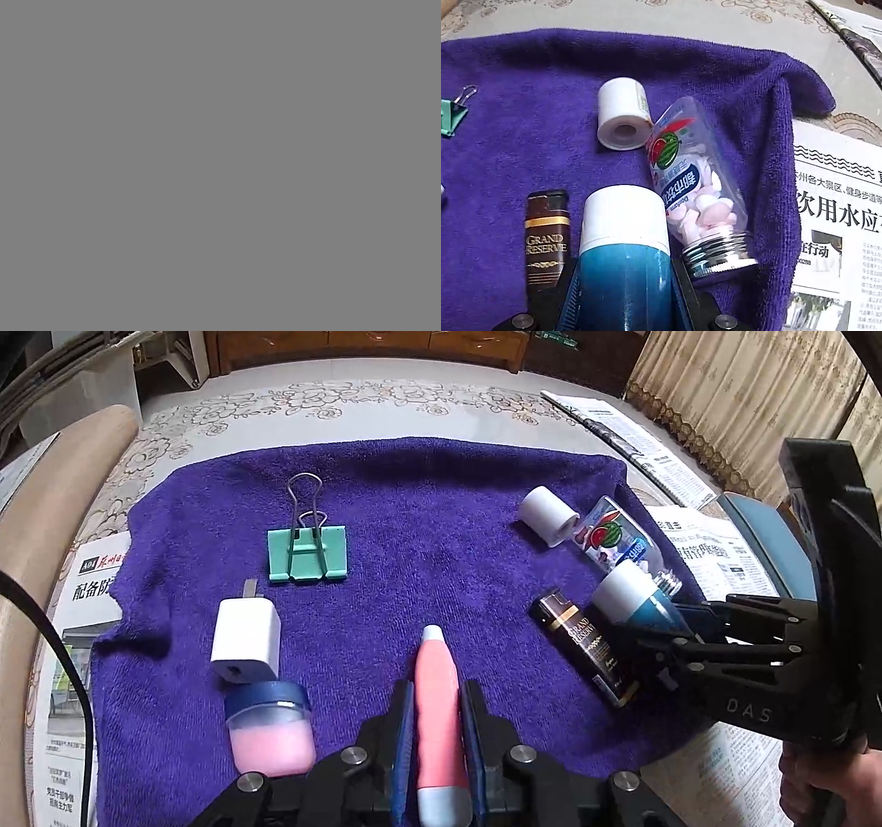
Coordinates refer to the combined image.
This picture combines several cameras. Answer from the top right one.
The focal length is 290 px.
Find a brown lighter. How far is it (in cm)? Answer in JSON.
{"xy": [546, 244], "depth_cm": 13.2}
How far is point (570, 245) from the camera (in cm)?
13.6
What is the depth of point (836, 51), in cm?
20.5
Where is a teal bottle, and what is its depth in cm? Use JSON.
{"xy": [624, 285], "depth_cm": 9.2}
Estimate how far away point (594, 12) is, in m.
0.258
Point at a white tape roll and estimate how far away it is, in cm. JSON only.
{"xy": [621, 114], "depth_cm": 14.1}
